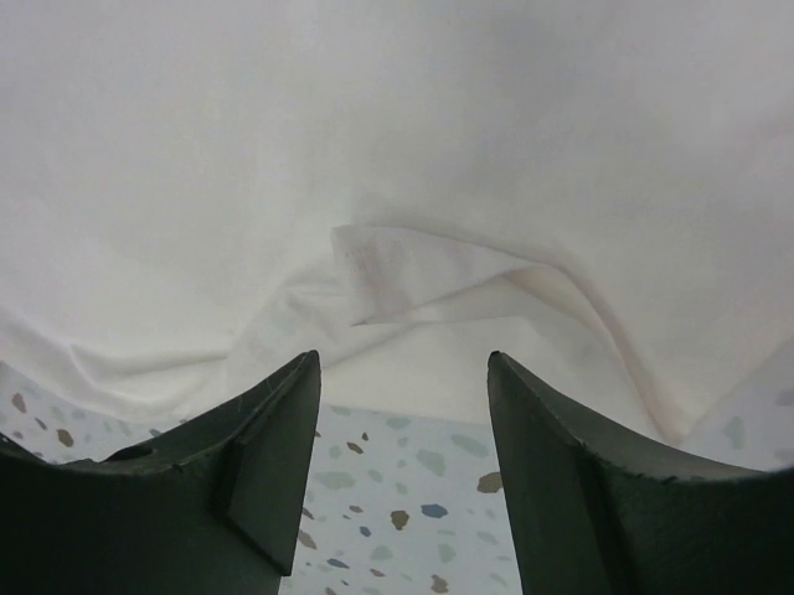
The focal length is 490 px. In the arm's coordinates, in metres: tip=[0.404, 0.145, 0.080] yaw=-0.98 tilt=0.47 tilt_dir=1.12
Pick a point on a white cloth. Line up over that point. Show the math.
White cloth: at (189, 143)
Spot straight below the gripper: (444, 275)
Error right in the picture ≈ -0.116 m
Error up in the picture ≈ 0.050 m
Picture right, in the arm's axes = (cos(yaw), sin(yaw)) = (cos(-0.98), sin(-0.98)) = (0.557, -0.830)
Picture up, in the arm's axes = (-sin(yaw), cos(yaw)) = (0.830, 0.557)
Move = error right × picture right + error up × picture up = -0.116 × (0.557, -0.830) + 0.050 × (0.830, 0.557) = (-0.023, 0.124) m
Goal = tip + move = (0.404, 0.145) + (-0.023, 0.124) = (0.381, 0.269) m
Distance to move = √((-0.023)² + 0.124²) = 0.126 m
Already lined up (within 0.02 m)? 0.126 ≥ 0.02, so no
